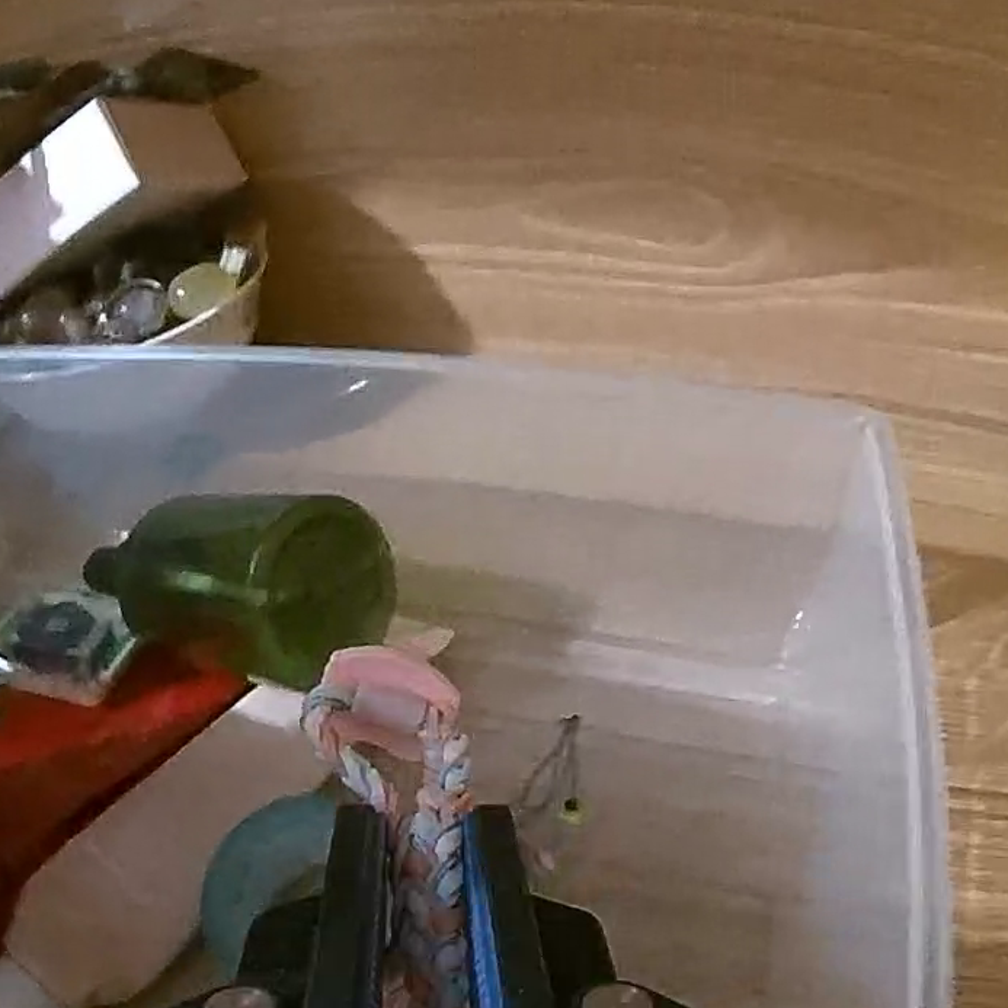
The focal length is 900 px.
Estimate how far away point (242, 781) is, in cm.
18.4
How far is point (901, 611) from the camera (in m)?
0.121
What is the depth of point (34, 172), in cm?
23.5
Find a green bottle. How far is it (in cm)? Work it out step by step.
Position in the image: (261, 584)
Opposite edges: (240, 496), (240, 672)
Span in pixels = 672 - 496 = 176 px
Physical span ~ 3.7 cm
Distance from the camera = focal length * physical span / span in pixels = 900 * 3.7 / 176 = 18.9 cm
